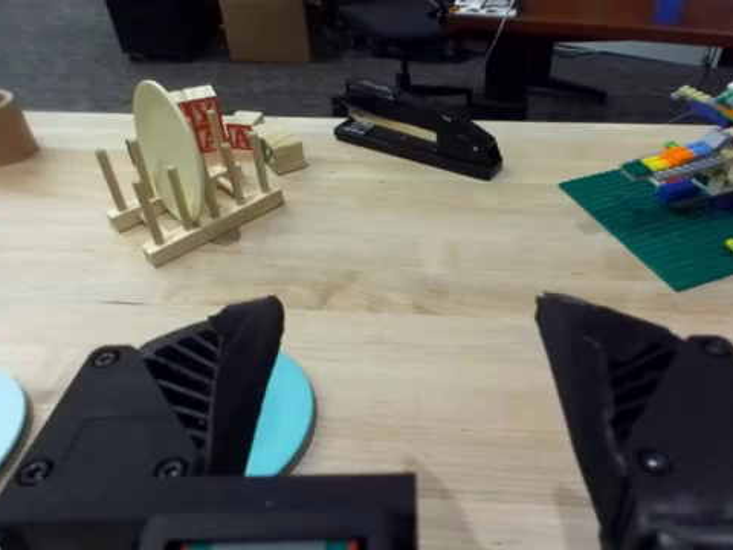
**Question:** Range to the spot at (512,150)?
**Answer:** The depth is 57.1 centimeters.

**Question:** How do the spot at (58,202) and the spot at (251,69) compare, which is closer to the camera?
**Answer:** Going with the spot at (58,202).

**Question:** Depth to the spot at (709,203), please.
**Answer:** Estimated at 47.1 centimeters.

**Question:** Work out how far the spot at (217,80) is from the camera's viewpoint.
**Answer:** The spot at (217,80) sits about 305.6 centimeters away.

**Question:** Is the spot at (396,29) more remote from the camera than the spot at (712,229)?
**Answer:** Yes

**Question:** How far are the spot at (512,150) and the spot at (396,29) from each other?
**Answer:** Looks like 162.6 centimeters.

